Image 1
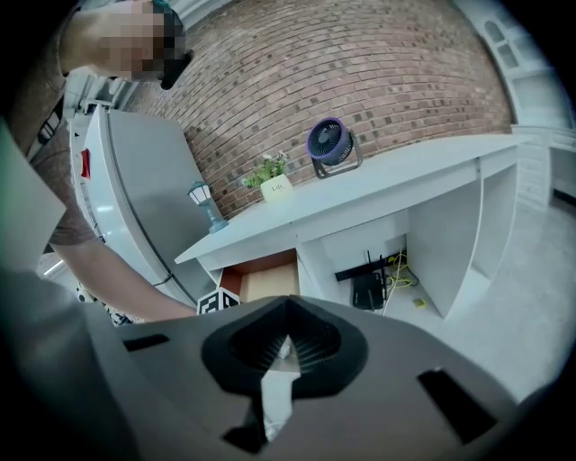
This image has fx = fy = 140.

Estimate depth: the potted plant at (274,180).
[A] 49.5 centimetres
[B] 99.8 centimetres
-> A
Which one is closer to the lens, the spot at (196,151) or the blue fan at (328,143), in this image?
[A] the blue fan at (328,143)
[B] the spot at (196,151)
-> A
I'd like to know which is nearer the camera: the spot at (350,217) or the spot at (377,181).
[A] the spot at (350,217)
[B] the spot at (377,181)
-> B
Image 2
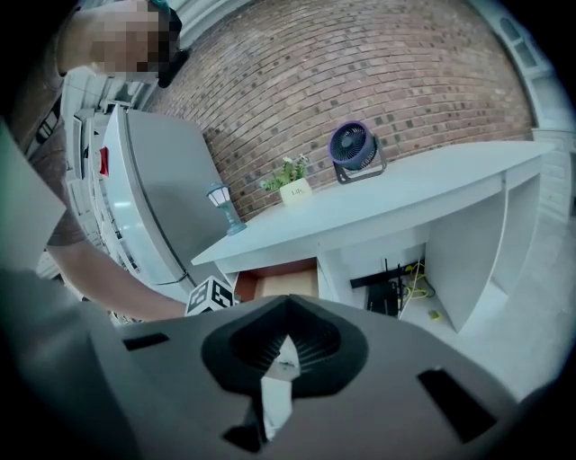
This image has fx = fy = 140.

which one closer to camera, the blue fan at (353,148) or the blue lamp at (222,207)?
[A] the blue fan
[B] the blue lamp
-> A
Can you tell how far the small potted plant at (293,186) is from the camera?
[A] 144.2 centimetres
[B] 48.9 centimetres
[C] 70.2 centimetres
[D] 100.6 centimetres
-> B
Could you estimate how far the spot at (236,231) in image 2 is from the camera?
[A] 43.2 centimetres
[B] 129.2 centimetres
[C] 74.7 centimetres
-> A
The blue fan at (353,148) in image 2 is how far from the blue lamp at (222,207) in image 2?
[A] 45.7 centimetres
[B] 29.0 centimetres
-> A
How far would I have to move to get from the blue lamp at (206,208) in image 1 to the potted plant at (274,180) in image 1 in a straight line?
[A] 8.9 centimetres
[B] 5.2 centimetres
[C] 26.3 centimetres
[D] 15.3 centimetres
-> C
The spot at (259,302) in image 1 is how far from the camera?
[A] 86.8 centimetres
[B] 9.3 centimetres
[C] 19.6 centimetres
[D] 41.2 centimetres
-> B
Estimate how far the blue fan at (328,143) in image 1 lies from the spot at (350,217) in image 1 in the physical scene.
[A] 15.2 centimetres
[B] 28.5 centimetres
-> B
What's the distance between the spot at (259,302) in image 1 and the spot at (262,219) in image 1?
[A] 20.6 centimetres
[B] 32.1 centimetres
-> A
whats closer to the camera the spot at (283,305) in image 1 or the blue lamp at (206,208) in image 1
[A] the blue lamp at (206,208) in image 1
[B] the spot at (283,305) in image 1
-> B
